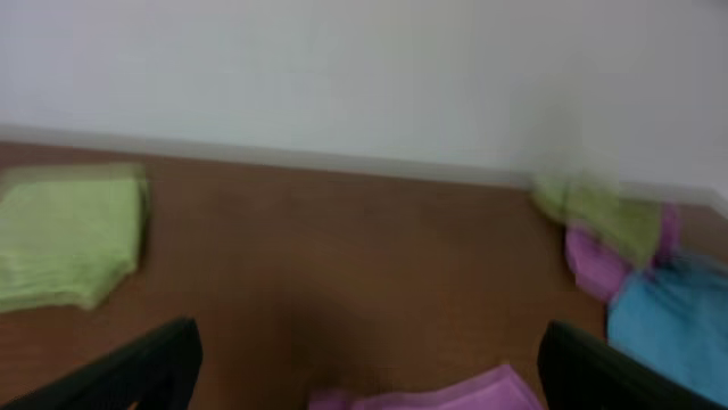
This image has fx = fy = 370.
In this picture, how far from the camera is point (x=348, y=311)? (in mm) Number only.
392
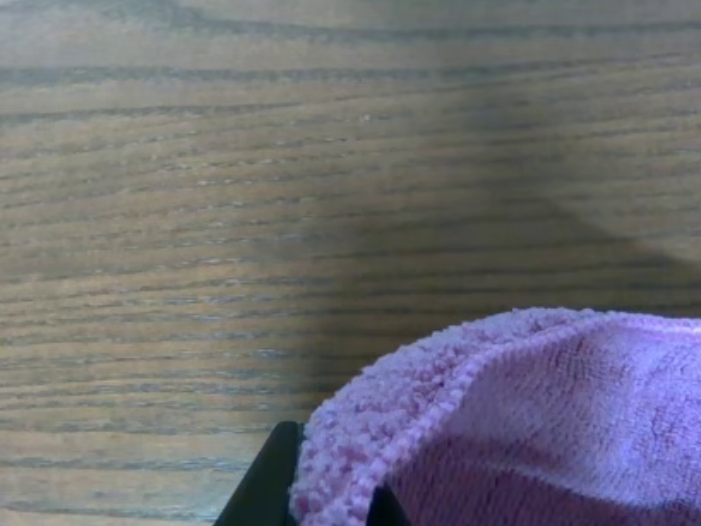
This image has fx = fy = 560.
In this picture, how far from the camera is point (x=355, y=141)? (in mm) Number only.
169
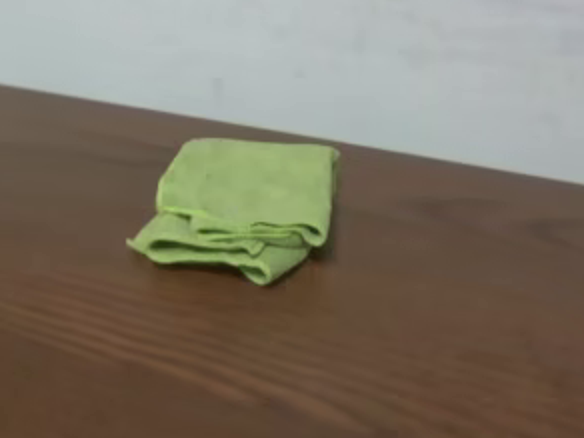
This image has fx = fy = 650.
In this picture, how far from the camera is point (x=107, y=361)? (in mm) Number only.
350
